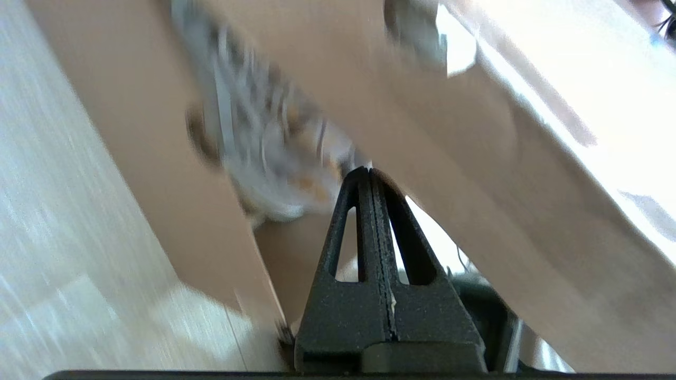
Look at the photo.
### Find the distance between the point at <71, 205> and the camera. I need it in meters. Leave out the unit.
0.241

### Find the distance between the point at <5, 224> and the camera. I need it in meters. Leave out the unit.
0.213

### Find the distance between the point at <66, 302> and the camera. I need it in meters. Leave out the unit.
0.244

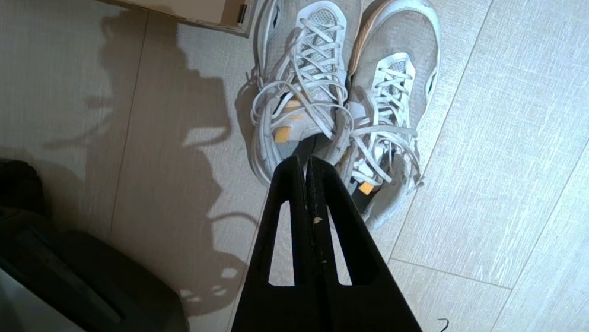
### Find the distance between the point at <26, 196> and the camera. I need it in meters. Leave out the unit.
0.469

### Find the distance between the point at <318, 101> and the camera. I need it in meters. Leave out the unit.
0.466

### Find the distance between the point at <15, 89> and the camera. I need it in meters. Leave out the unit.
0.486

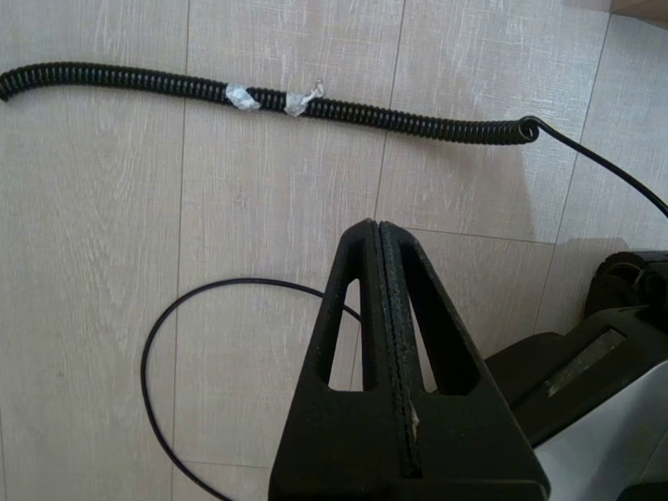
### Find the distance between the point at <266, 170> and the camera. I need it in meters. Leave out the unit.
0.536

### Find the distance between the point at <86, 14> and the camera. I need it in meters. Leave out the unit.
0.494

### Find the distance between the point at <26, 492> and the camera. I need it in meters. Leave out the unit.
0.619

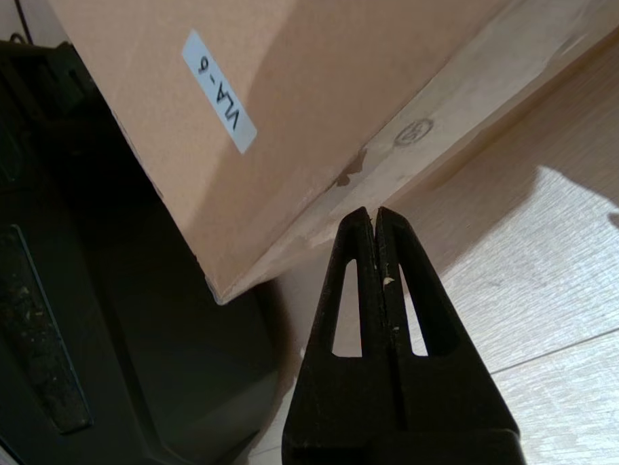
### Find the distance between the point at <296, 336> and the camera. I need it in meters. Leave out the unit.
0.422

### Find the distance between the point at <180, 343> and the camera. I need it in meters. Leave out the unit.
0.317

### Find the distance between the point at <45, 247> and the camera. I need it in meters. Leave out the unit.
0.254

